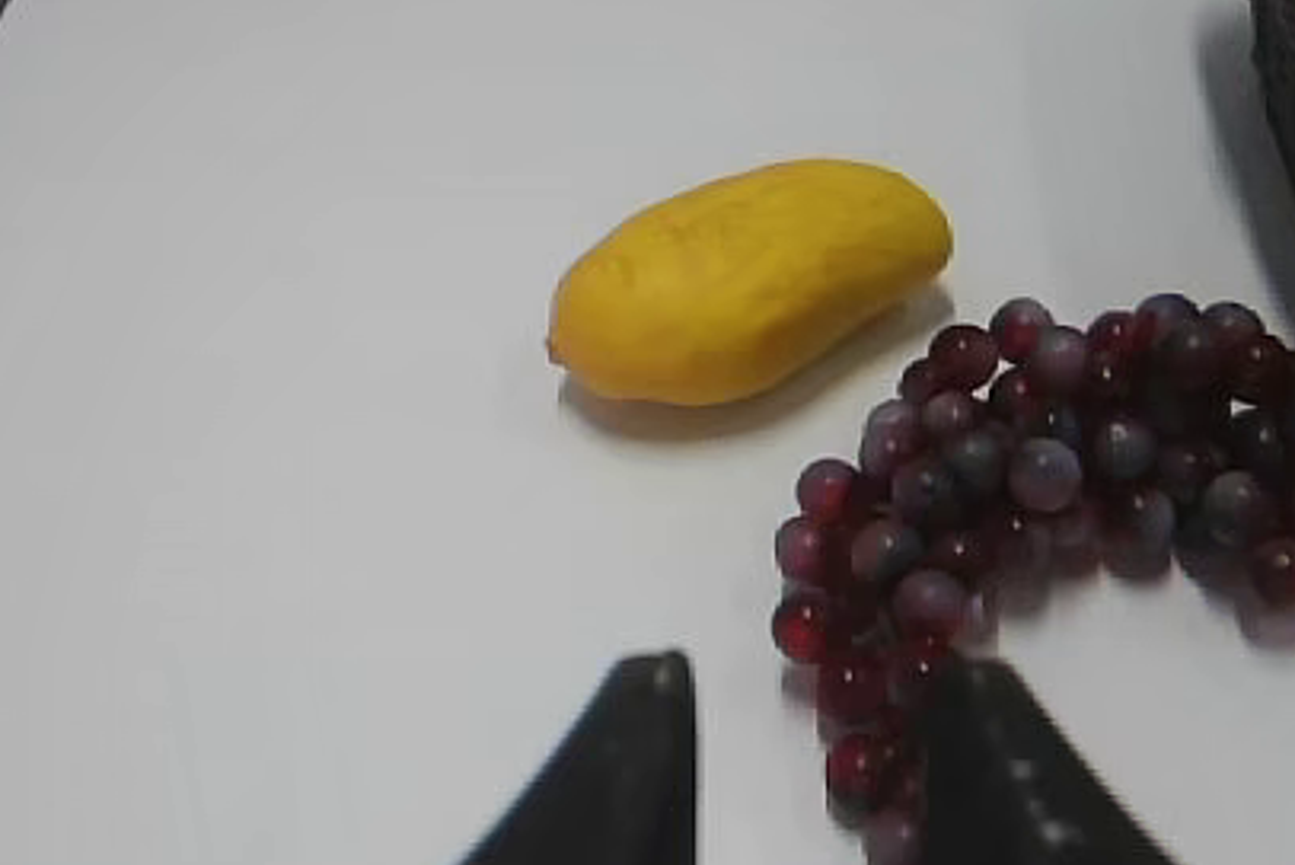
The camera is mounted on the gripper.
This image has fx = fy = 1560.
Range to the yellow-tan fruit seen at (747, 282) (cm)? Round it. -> Roughly 42 cm
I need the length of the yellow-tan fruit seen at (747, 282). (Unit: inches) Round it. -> Roughly 5 in
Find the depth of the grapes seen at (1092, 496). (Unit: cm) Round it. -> Roughly 40 cm
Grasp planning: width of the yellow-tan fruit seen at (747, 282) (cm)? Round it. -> Roughly 6 cm
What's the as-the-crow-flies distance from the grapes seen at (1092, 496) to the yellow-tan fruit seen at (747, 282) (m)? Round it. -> Roughly 0.11 m
